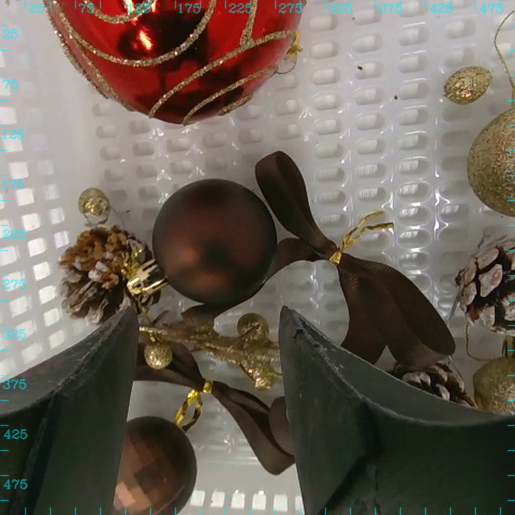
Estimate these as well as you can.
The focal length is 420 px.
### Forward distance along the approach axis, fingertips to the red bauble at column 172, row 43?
1.6 inches.

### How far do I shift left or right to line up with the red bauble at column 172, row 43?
Left: 0.4 inches.

